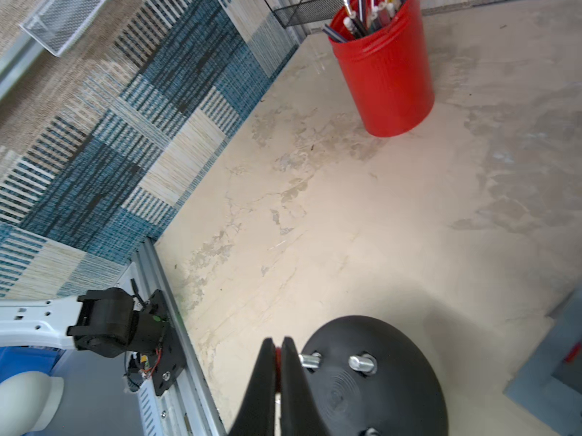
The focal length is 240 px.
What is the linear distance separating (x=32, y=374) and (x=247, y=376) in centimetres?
59.4

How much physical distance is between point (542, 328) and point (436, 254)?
9.7cm

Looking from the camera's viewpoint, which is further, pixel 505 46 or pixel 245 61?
pixel 245 61

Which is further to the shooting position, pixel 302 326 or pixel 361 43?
pixel 302 326

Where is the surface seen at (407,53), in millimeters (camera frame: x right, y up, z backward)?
(138, 182, -297)

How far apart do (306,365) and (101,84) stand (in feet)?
2.17

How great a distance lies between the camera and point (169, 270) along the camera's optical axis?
0.56m

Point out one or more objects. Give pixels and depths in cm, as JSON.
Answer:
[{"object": "red cup", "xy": [387, 75], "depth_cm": 31.1}]

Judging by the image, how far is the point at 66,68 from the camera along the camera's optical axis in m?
0.47

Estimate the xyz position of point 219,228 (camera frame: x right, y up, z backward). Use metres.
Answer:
(-0.157, -0.022, -0.528)

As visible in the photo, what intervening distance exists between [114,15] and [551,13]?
741mm

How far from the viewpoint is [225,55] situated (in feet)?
2.12

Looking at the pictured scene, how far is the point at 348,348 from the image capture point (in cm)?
18.7

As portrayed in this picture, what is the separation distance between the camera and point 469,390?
0.23m

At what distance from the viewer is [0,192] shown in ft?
1.58

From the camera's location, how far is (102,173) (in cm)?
57.9

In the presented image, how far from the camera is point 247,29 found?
2.150ft
